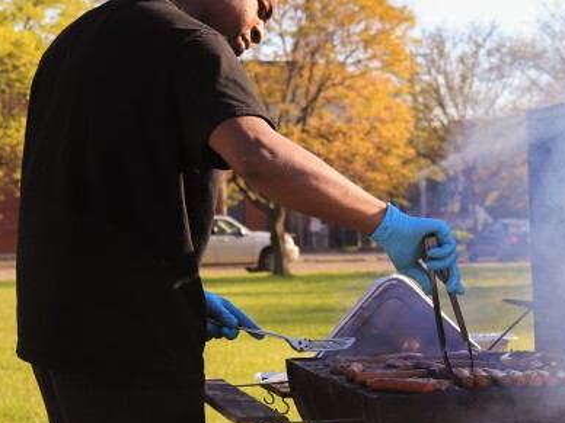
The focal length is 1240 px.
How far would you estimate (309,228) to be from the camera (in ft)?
154

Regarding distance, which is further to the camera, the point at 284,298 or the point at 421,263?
the point at 284,298

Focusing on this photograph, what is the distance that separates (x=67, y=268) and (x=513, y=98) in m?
34.3

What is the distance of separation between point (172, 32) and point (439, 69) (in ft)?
108

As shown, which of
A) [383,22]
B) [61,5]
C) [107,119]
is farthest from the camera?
[61,5]

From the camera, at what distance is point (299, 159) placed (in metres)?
2.58

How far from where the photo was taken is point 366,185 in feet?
92.1

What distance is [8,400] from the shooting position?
9.87 meters

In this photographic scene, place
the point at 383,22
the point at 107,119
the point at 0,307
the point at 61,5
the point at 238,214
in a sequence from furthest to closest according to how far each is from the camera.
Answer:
the point at 238,214 > the point at 61,5 > the point at 383,22 > the point at 0,307 > the point at 107,119

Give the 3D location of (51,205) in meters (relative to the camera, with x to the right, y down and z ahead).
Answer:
(-0.51, -0.01, 2.81)

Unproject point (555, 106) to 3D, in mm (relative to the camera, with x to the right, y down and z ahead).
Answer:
(677, -262, 3066)

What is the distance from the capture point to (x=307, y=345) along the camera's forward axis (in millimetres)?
3174

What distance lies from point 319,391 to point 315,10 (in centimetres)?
2469

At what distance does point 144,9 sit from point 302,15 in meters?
24.7

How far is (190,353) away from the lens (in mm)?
2800

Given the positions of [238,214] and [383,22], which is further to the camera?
[238,214]

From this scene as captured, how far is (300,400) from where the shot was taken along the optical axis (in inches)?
124

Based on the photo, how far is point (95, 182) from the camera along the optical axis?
2.75 m

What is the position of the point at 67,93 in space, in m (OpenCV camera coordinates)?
(-0.47, -0.26, 2.83)

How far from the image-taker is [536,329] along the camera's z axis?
11.0 feet

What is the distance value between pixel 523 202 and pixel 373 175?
12.4 metres

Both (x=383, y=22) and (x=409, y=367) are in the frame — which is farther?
(x=383, y=22)

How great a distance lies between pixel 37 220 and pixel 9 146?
90.4 feet
